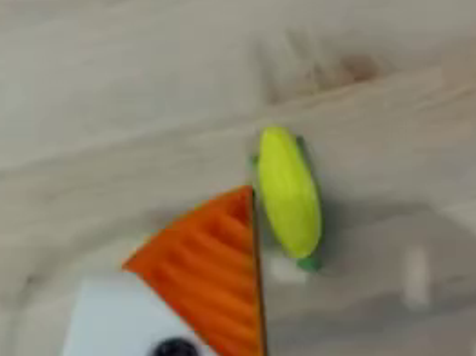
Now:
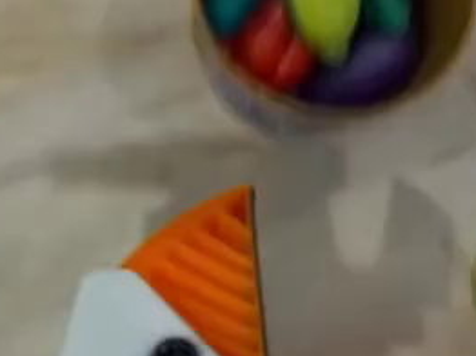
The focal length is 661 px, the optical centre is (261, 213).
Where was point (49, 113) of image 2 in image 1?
out of view
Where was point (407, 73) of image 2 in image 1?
out of view
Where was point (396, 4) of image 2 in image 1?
out of view
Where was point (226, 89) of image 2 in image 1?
out of view
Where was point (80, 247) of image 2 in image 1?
out of view
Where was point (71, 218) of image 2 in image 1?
out of view
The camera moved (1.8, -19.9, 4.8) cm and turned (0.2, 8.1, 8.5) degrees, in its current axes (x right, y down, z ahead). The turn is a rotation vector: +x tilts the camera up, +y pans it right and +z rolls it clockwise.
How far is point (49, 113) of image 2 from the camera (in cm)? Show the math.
In image 1: out of view, so can't triangulate
Depth ≈ 40.9 cm
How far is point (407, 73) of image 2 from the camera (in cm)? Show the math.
In image 1: out of view, so can't triangulate
Depth ≈ 36.7 cm
